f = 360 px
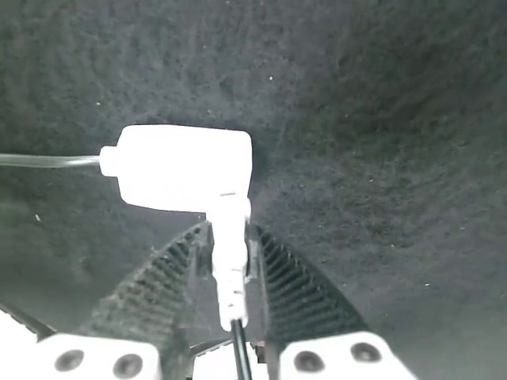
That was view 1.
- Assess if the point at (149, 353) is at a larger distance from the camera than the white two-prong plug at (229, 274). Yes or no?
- No.
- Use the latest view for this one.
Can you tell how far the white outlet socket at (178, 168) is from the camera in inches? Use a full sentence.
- The distance between the lens and the white outlet socket at (178, 168) is 5.3 inches.
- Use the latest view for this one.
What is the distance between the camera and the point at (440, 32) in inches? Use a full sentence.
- Seen from the camera, the point at (440, 32) lies at a depth of 4.4 inches.
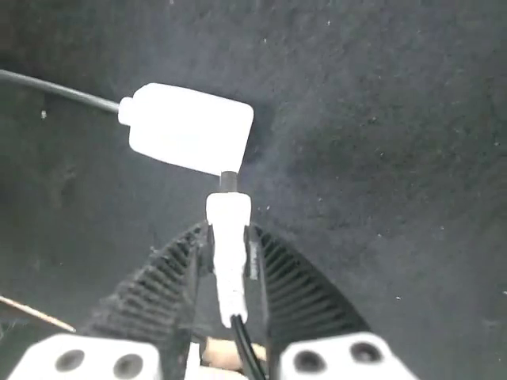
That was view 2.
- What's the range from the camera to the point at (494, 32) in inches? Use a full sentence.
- The depth of the point at (494, 32) is 5.8 inches.
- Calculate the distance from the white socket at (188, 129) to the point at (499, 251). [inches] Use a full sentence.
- The white socket at (188, 129) and the point at (499, 251) sit about 6.9 inches from each other.
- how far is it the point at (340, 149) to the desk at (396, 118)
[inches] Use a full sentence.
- The distance separating the point at (340, 149) and the desk at (396, 118) is roughly 1.1 inches.
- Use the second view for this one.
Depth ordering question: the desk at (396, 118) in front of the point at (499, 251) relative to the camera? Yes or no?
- Yes.
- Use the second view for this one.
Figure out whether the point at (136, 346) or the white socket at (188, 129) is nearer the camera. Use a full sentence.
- Of the white socket at (188, 129) and the point at (136, 346), the shallower in depth is the point at (136, 346).
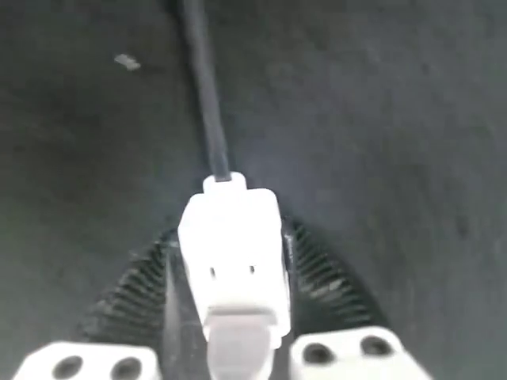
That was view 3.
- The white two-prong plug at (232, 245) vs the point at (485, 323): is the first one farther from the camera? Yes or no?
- No.
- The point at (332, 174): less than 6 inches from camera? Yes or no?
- Yes.
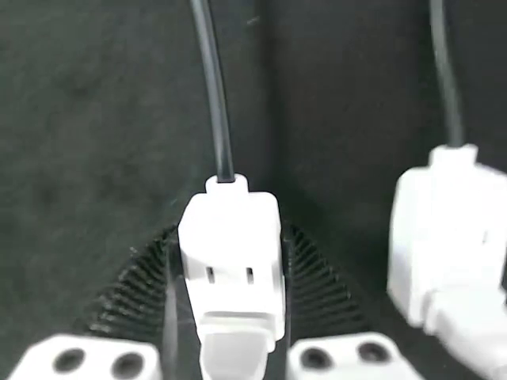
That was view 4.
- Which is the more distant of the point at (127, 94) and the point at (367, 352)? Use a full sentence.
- Out of the point at (127, 94) and the point at (367, 352), the one further from the camera is the point at (127, 94).
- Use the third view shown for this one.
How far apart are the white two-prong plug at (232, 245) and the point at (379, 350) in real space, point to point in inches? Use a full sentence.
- Measured in 3D, the distance from the white two-prong plug at (232, 245) to the point at (379, 350) is 1.8 inches.
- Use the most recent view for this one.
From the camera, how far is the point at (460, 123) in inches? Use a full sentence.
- The estimated depth of the point at (460, 123) from the camera is 4.5 inches.
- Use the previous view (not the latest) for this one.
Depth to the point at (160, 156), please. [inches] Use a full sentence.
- The point at (160, 156) is at a depth of 4.3 inches.
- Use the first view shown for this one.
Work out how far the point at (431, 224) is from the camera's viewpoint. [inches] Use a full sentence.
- The image puts the point at (431, 224) at a depth of 6.7 inches.
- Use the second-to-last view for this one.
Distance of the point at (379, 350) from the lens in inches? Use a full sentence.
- The point at (379, 350) sits 3.1 inches from the camera.
